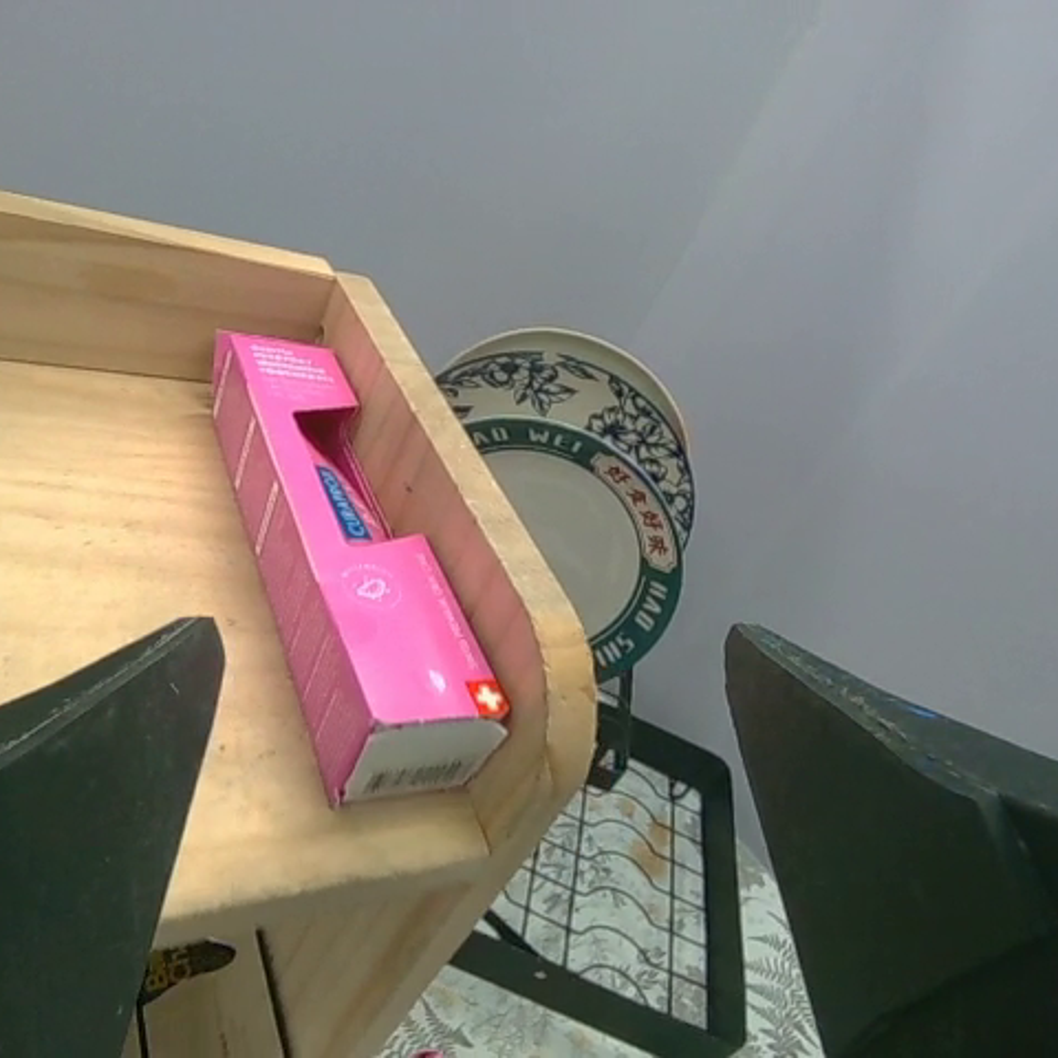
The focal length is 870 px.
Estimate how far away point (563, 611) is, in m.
0.21
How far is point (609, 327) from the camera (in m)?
0.86
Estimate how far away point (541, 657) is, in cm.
19.8
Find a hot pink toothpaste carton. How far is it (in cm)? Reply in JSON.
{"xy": [404, 706], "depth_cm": 19.0}
